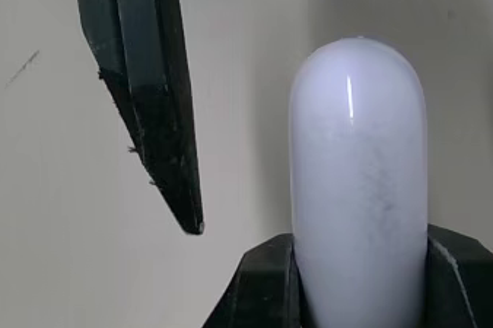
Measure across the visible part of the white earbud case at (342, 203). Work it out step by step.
True span ~ 2.0 cm
Edge pixels: (292, 205), (427, 202)
Span in the image = sqrt((427 - 292)**2 + (205 - 202)**2) = 135 px
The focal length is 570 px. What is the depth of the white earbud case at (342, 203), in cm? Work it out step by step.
Depth = focal length * true span / span in the image = 570 * 2.0 / 135 = 8.4 cm
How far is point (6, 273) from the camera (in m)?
0.200
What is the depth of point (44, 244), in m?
0.203
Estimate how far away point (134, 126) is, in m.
0.092
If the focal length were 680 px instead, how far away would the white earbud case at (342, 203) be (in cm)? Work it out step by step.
Depth = focal length * true span / span in the image = 680 * 2.0 / 135 = 10.1 cm
